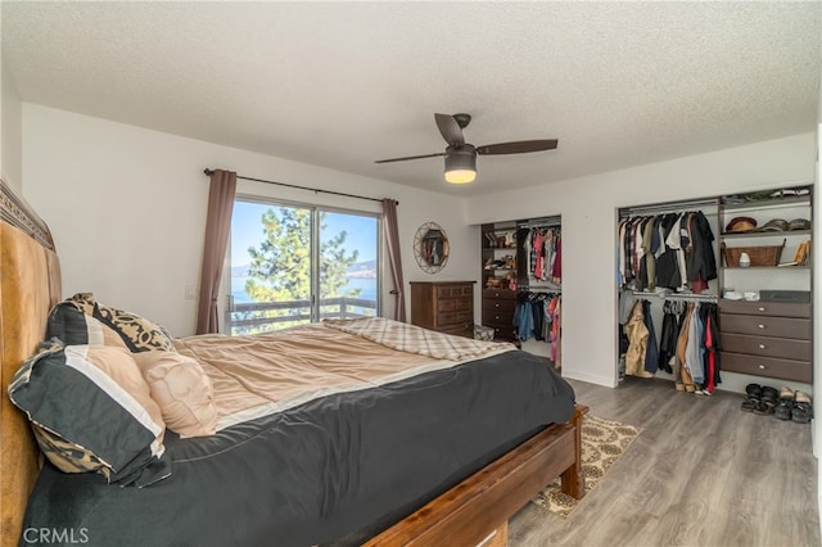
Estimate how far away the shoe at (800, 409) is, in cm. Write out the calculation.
Edge pixels: (802, 392), (802, 423)
True size across the line of sight ~ 26.4 cm
Size in pixels = 423 - 392 = 31 px
Focal length ~ 370 px
Depth = focal length * true size / size in pixels = 370 * 26.4 / 31 = 315.1 cm
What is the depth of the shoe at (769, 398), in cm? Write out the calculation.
Edge pixels: (769, 386), (769, 414)
True size across the line of sight ~ 25.5 cm
Size in pixels = 414 - 386 = 28 px
Depth = focal length * true size / size in pixels = 370 * 25.5 / 28 = 337.0 cm
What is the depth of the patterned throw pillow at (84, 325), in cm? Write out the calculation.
Edge pixels: (46, 324), (127, 349)
True size across the line of sight ~ 29.7 cm
Size in pixels = sqrt((127 - 46)**2 + (349 - 324)**2) = 85 px
Depth = focal length * true size / size in pixels = 370 * 29.7 / 85 = 129.3 cm
